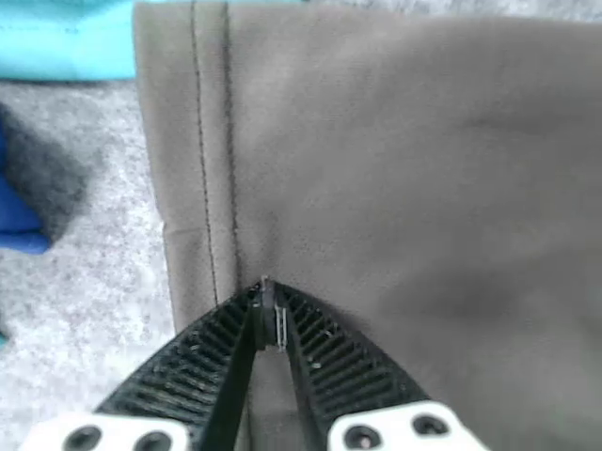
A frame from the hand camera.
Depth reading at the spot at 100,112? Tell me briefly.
Close to 10.9 centimetres.
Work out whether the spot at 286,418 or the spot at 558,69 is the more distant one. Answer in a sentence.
My answer is the spot at 286,418.
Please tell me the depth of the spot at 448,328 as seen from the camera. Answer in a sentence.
It's roughly 11.7 centimetres from the lens.
